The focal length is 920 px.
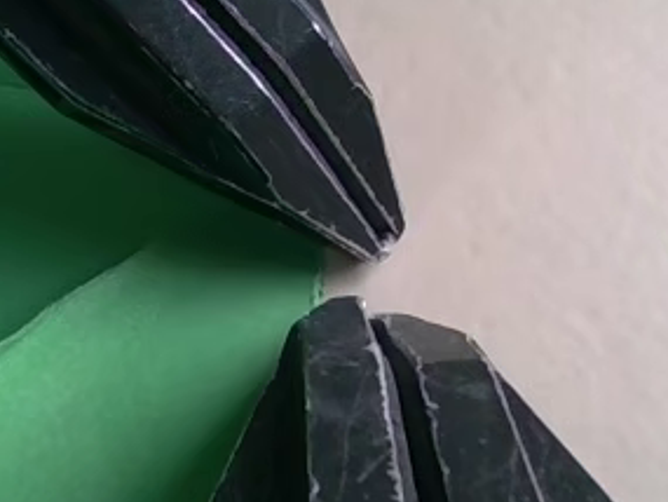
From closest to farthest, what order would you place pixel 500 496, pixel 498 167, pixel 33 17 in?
pixel 500 496 < pixel 33 17 < pixel 498 167

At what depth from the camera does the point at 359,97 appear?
0.105 m

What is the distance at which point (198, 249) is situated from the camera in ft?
0.360

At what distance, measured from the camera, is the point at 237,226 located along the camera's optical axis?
0.112 meters

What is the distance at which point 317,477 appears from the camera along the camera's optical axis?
0.066 metres

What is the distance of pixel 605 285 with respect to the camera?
0.110m

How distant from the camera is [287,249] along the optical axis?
11.0cm

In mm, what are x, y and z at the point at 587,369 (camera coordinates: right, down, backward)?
(29, 13, -105)

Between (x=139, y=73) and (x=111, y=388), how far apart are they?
3.3 cm

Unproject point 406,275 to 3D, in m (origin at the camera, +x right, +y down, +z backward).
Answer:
(0.009, 0.003, -0.109)

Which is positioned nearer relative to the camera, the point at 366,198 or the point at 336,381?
the point at 336,381

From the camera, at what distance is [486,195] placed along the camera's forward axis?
114 millimetres

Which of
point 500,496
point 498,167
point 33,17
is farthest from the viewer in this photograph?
point 498,167

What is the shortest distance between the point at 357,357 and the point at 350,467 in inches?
0.63

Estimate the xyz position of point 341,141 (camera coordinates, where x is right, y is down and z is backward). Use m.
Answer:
(0.001, -0.012, -0.104)

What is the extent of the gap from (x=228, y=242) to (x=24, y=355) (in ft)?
0.088

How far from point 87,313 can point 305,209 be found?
0.027 m

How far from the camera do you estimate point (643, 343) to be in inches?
4.18

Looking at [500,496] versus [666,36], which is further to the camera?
[666,36]

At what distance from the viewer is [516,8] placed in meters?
0.128

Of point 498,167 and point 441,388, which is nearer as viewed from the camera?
point 441,388

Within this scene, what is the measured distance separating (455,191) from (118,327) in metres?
0.044
